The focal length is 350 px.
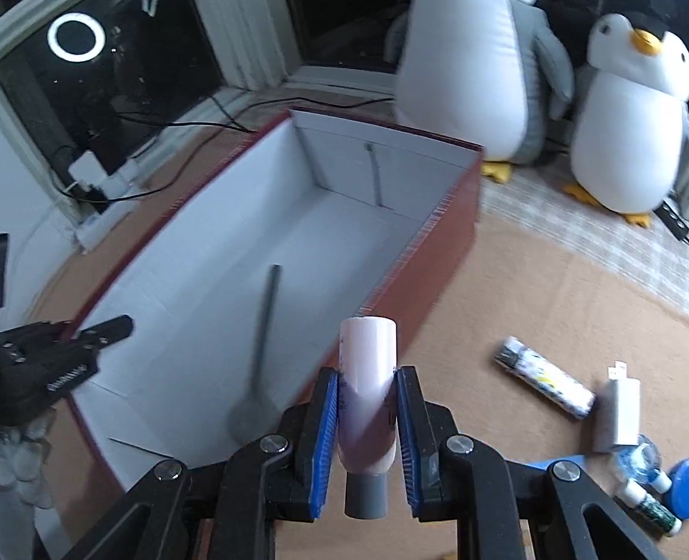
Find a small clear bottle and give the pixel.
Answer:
(639, 458)

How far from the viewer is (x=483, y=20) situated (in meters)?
0.23

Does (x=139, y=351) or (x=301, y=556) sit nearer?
(x=301, y=556)

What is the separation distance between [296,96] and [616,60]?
1.626ft

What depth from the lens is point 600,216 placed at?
290 millimetres

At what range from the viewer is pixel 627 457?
0.16m

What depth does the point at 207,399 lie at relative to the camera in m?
0.26

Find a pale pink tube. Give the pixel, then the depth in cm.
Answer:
(368, 376), 10.5 cm

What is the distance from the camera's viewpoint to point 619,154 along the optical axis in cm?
23.2

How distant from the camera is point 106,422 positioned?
0.19 meters

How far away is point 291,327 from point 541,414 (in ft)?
0.68

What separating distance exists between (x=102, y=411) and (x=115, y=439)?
35 mm

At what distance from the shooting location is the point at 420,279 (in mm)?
204

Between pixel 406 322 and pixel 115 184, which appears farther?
pixel 115 184

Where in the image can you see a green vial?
(651, 506)

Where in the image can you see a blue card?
(575, 460)

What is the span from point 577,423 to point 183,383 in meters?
0.32

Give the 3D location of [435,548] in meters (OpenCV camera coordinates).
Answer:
(0.056, 0.173, 0.171)

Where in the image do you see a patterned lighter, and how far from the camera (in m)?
(543, 376), 0.211 m

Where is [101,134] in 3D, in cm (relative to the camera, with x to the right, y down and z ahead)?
(-36.2, -21.5, 39.1)

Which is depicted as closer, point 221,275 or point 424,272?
point 424,272

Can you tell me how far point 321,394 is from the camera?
0.315 ft

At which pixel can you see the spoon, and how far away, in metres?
(262, 336), 0.286 metres
